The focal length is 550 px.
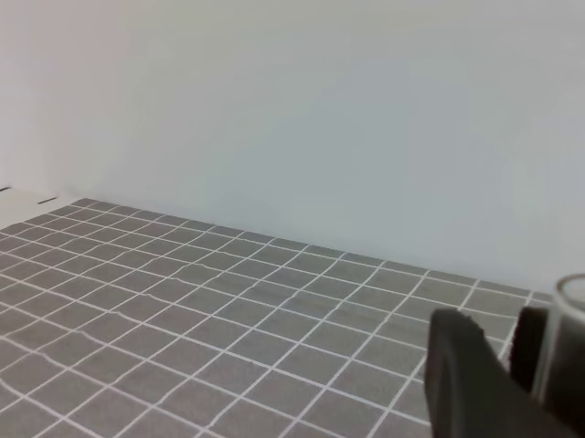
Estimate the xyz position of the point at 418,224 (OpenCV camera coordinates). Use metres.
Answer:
(0.136, -0.011, 0.559)

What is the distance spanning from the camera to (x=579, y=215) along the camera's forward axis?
1.549 ft

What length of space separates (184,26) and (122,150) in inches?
8.37

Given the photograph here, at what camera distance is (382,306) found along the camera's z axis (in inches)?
19.79

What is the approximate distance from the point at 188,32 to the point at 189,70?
0.042 m

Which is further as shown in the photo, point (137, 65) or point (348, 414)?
point (137, 65)

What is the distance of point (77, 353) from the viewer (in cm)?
45.6

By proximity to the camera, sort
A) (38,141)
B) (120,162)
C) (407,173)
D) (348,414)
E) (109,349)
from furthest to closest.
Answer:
(38,141) > (120,162) > (407,173) > (109,349) > (348,414)

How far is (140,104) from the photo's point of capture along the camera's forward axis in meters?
0.713

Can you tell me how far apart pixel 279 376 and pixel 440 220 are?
0.238m

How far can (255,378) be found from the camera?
411 mm

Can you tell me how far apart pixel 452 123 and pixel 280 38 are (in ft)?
0.640

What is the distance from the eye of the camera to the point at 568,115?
0.449 meters

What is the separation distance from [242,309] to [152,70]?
0.342 meters

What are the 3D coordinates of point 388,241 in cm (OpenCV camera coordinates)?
(11.1, 0.7, 58.6)

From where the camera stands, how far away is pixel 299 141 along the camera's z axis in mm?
600

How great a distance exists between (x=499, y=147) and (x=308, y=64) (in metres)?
0.201

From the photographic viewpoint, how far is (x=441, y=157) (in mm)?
520

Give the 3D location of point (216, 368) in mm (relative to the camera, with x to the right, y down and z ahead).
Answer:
(-51, 102, 426)

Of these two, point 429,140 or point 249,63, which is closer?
point 429,140

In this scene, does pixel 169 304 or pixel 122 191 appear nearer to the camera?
pixel 169 304

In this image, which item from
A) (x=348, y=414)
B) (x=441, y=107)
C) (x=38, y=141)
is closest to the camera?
(x=348, y=414)

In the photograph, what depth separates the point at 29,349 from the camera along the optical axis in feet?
1.524
